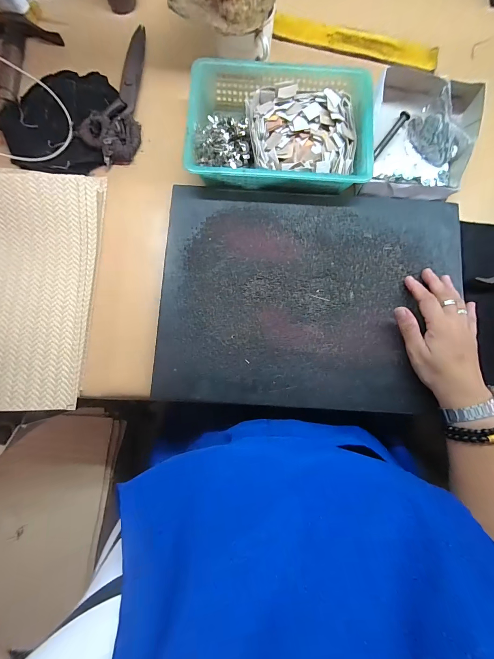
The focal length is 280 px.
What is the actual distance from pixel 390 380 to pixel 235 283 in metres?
0.236

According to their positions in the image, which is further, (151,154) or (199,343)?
(151,154)

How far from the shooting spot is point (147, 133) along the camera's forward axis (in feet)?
1.426

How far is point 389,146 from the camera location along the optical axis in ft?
1.358

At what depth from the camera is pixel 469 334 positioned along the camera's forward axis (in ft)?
1.108

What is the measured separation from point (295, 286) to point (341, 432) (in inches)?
7.69

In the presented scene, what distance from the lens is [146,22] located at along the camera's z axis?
1.516 ft

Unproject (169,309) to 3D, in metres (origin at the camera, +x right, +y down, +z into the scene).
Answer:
(-0.103, -0.026, 0.376)

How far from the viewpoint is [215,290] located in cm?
38.2

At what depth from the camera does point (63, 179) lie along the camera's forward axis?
385 millimetres

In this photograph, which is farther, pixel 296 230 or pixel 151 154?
pixel 151 154

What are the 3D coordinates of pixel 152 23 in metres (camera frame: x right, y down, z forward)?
(-0.154, -0.496, 0.460)

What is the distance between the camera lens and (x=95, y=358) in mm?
381

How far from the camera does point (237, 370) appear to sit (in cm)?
36.5

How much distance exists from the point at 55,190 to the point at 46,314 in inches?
6.61

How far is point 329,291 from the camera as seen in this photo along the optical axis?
15.05 inches

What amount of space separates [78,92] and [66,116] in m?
0.043

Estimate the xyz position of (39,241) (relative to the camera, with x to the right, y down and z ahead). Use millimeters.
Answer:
(-285, -120, 389)

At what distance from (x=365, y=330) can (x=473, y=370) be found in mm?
124

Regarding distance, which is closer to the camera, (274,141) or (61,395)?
(61,395)

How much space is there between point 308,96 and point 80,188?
0.338m
